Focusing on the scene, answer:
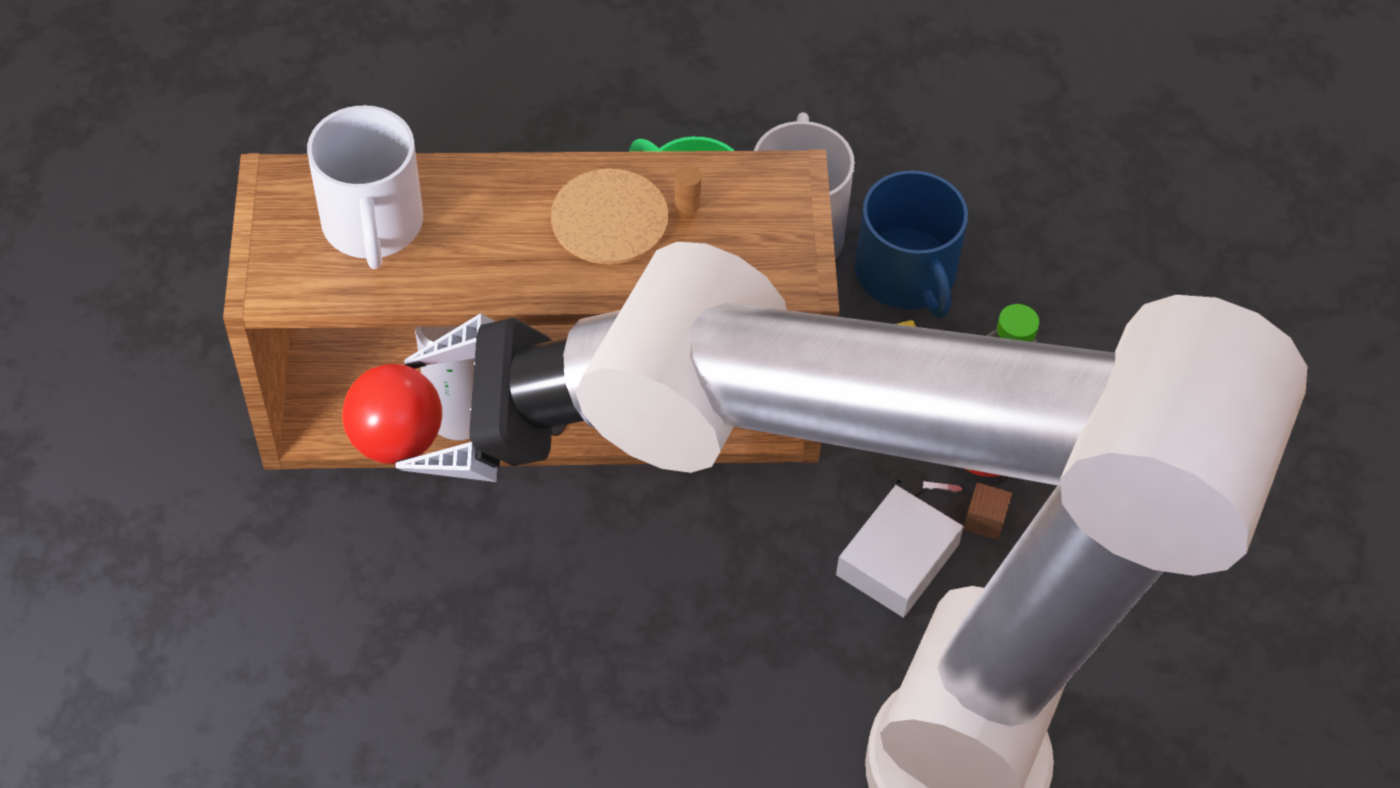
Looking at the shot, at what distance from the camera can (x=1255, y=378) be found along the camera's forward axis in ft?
3.808

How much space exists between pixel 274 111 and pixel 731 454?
21.82 inches

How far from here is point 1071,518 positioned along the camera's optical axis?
4.112 ft

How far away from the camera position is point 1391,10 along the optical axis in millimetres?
2087

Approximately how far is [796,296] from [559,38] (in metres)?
0.535

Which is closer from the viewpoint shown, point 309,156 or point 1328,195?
point 309,156

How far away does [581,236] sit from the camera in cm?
163.8

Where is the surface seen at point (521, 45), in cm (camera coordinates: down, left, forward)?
(-32.6, 16.7, 203.3)

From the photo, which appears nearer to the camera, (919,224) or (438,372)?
(438,372)

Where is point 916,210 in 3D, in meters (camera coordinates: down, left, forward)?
(-0.160, -0.189, 1.898)

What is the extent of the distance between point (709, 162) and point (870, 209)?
0.753 ft

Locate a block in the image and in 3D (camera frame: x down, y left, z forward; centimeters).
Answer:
[987,511], at (9.4, -22.9, 173.3)

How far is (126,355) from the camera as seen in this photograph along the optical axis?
1.829m

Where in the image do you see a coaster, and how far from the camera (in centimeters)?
[609, 216], 165.0 centimeters

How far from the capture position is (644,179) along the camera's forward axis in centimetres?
167.0

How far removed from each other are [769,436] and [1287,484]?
42.9cm

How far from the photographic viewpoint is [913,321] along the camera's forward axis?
1833mm

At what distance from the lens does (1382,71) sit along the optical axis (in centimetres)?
204.4

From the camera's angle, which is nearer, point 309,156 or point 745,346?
point 745,346
